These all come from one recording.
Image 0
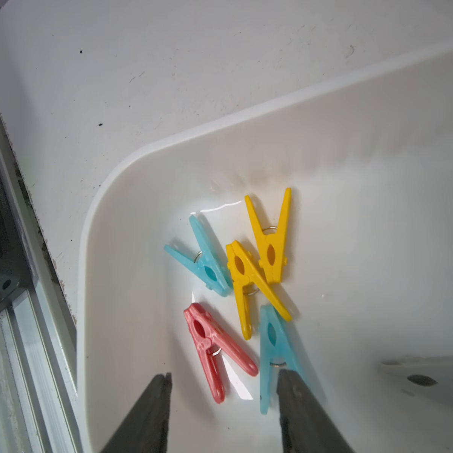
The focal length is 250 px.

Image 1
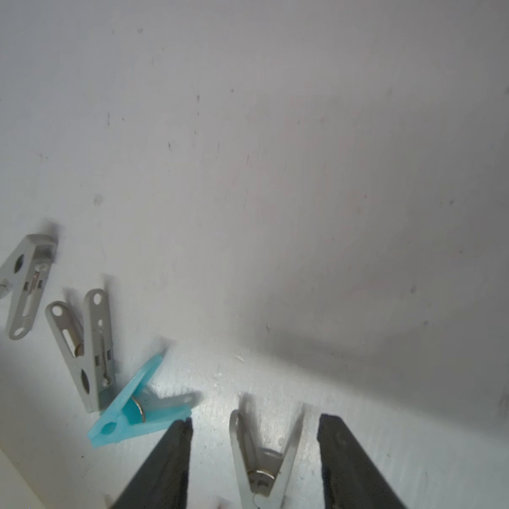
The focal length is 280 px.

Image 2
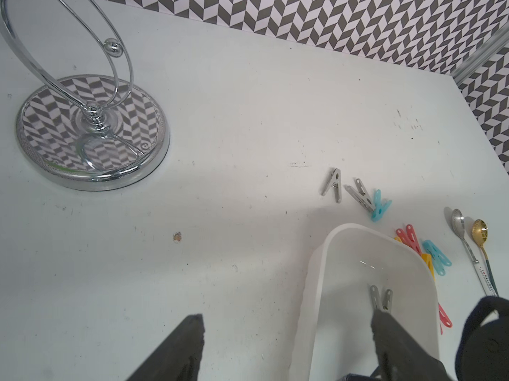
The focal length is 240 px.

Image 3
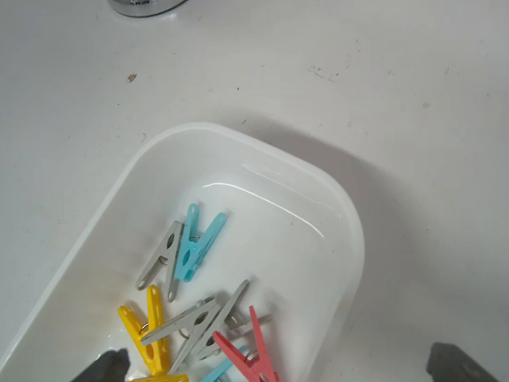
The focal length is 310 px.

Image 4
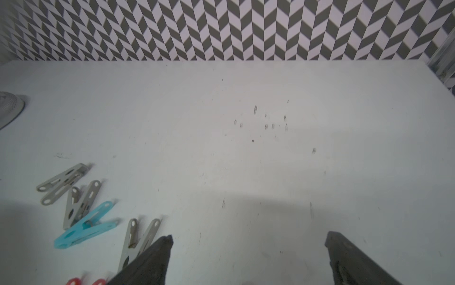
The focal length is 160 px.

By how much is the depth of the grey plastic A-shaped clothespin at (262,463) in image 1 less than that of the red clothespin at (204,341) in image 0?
1.2 inches

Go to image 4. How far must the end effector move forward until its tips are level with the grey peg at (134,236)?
1.9 inches

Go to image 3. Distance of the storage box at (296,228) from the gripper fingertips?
5.6 inches

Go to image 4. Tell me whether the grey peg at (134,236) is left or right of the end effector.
left

